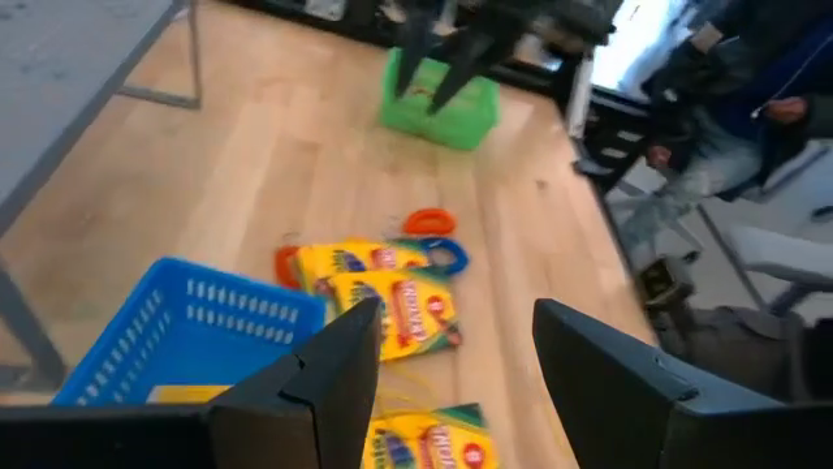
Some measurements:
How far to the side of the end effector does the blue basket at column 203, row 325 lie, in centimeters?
left 16.5 centimeters
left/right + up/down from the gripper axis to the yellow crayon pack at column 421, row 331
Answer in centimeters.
left 1.0 centimeters and down 12.9 centimeters
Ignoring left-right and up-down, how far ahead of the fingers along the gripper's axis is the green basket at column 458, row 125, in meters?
roughly 0.444 meters
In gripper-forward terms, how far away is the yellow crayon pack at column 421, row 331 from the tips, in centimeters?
roughly 19.5 centimeters
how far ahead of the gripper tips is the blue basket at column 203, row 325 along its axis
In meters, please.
roughly 0.164 meters
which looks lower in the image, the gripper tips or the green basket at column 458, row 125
the gripper tips
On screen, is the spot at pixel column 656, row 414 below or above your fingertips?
below
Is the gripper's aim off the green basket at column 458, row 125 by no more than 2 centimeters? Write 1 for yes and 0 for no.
0
